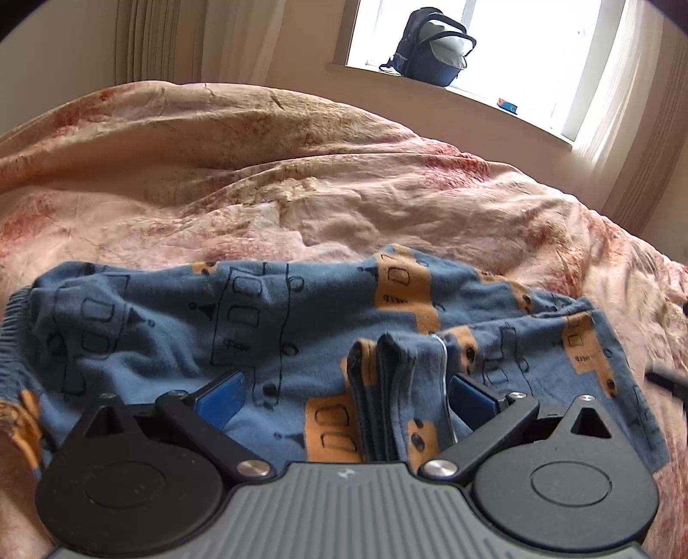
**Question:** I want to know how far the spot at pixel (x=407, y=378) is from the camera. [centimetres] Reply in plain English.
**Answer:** From the viewpoint of this photo, the spot at pixel (x=407, y=378) is 14.2 centimetres away.

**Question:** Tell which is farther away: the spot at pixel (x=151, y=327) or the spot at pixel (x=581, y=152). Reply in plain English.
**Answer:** Given the spot at pixel (x=151, y=327) and the spot at pixel (x=581, y=152), the farther one from the lens is the spot at pixel (x=581, y=152).

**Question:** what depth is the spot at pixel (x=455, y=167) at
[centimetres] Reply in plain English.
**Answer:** From the lens, the spot at pixel (x=455, y=167) is about 35.9 centimetres away.

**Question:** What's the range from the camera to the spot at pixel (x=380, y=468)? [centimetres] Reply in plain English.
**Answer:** From where the picture was taken, the spot at pixel (x=380, y=468) is about 6.1 centimetres away.

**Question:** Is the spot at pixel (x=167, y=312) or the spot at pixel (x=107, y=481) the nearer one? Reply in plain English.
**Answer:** From the camera's viewpoint, the closer of the spot at pixel (x=167, y=312) and the spot at pixel (x=107, y=481) is the spot at pixel (x=107, y=481).

